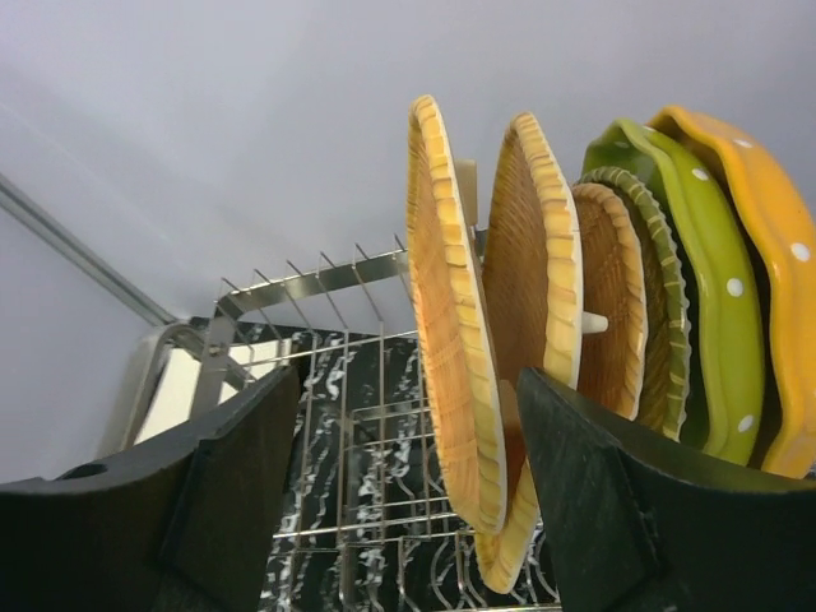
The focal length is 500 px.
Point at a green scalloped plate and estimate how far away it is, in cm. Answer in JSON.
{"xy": [723, 407], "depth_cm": 16.9}
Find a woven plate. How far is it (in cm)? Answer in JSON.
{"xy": [553, 287], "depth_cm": 14.5}
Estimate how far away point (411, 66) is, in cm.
40.2
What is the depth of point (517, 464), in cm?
17.2
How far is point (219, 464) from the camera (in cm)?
8.7
